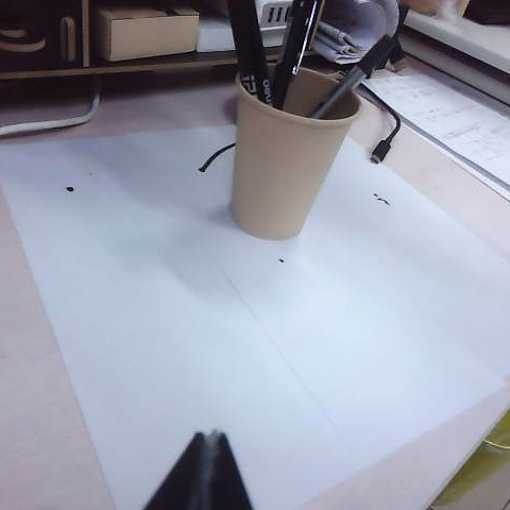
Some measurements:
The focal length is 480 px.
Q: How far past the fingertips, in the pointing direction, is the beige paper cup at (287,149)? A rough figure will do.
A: 20 cm.
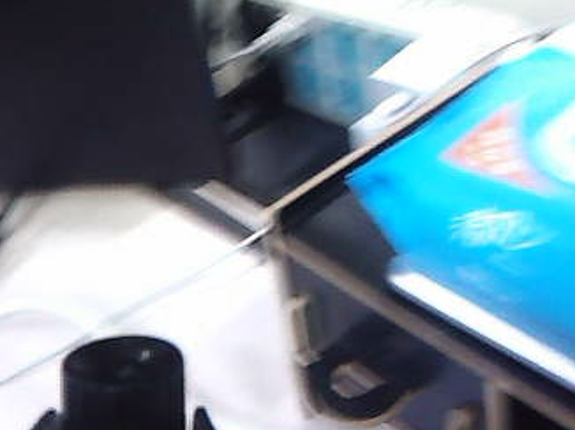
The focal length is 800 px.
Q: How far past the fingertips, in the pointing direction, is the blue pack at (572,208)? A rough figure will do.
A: 12 cm.
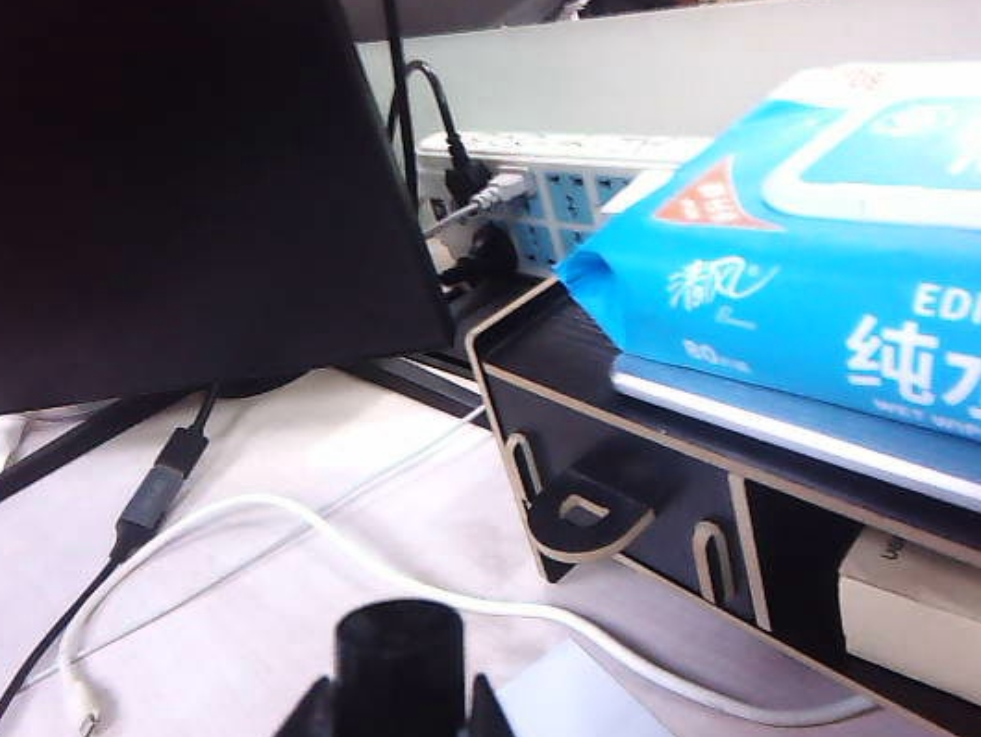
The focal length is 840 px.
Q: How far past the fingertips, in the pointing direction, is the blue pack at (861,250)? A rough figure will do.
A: 11 cm.
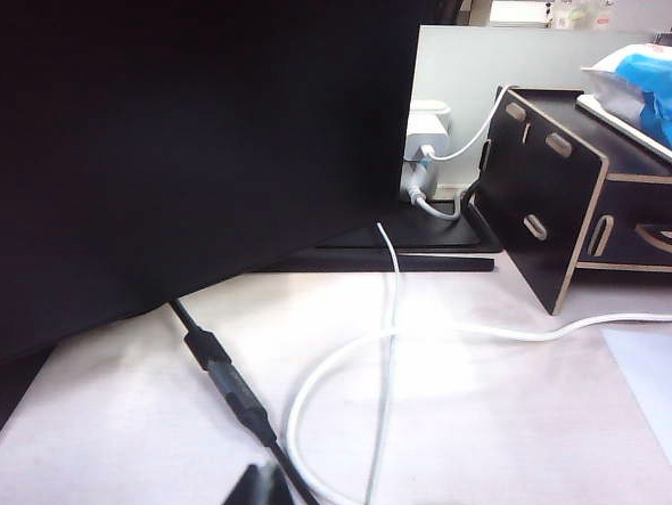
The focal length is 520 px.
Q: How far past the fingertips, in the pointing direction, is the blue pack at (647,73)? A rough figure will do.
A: 32 cm.
